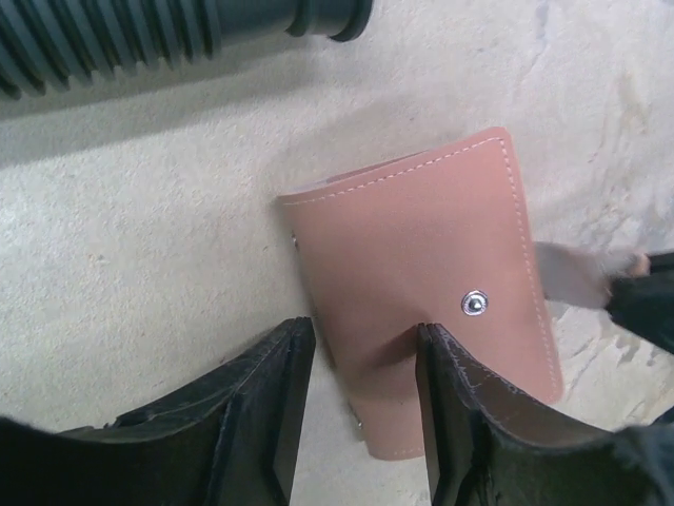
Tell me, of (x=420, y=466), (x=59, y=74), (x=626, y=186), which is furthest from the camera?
(x=626, y=186)

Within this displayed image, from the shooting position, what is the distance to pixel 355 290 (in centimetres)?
14.4

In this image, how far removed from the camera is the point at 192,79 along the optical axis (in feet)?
0.46

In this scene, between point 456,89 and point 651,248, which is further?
point 651,248

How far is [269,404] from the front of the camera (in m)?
0.10

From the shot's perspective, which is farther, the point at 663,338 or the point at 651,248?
the point at 651,248

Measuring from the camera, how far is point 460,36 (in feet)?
0.56

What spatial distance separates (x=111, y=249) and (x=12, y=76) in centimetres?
5.4

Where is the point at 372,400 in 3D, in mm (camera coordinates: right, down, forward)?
(13, 52, 158)

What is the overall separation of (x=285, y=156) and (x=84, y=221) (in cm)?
6.1

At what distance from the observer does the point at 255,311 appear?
0.16m

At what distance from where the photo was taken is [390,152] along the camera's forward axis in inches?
6.52

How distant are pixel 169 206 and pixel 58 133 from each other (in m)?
0.03

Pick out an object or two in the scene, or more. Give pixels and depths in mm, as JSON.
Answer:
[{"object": "card holder", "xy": [419, 265], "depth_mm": 142}, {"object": "black ribbed hose", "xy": [93, 43], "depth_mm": 96}]

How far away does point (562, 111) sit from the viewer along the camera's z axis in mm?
193

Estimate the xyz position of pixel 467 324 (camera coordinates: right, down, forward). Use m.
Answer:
(0.044, 0.024, 0.149)

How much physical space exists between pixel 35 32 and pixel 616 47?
8.84 inches

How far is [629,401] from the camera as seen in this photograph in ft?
0.80
